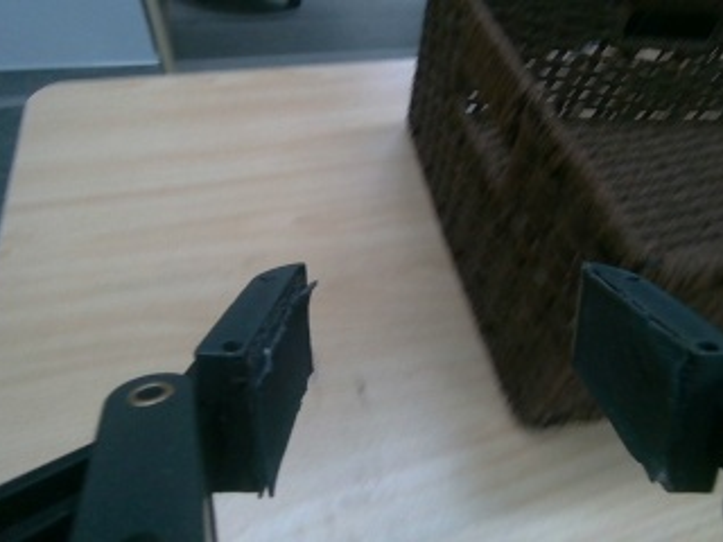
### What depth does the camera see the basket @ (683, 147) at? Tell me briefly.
The depth of the basket @ (683, 147) is 14.1 inches.

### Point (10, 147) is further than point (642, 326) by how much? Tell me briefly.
Point (10, 147) is farther from the camera than point (642, 326) by 46.3 inches.

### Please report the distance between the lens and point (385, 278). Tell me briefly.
Point (385, 278) sits 11.1 inches from the camera.

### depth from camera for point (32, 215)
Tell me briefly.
Point (32, 215) sits 11.7 inches from the camera.

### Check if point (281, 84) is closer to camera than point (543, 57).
Nope.

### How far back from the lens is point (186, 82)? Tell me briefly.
From the viewpoint of this photo, point (186, 82) is 15.6 inches away.

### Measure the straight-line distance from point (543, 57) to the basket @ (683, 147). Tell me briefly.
Point (543, 57) and the basket @ (683, 147) are 5.3 inches apart.

